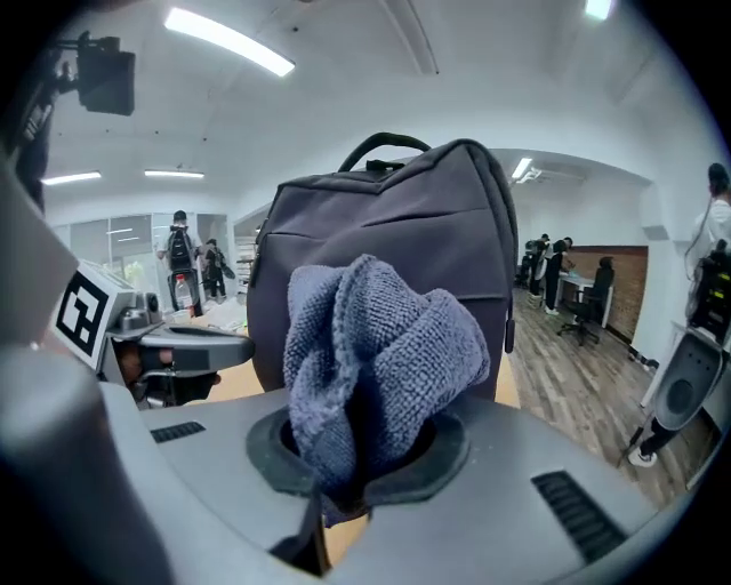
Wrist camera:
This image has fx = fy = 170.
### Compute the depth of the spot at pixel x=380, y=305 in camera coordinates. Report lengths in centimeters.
Roughly 6.1 centimeters from the viewpoint.

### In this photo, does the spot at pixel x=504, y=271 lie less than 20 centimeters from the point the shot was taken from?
Yes.

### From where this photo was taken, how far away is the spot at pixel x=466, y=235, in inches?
The depth is 4.0 inches.

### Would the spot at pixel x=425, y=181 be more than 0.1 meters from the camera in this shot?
Yes.

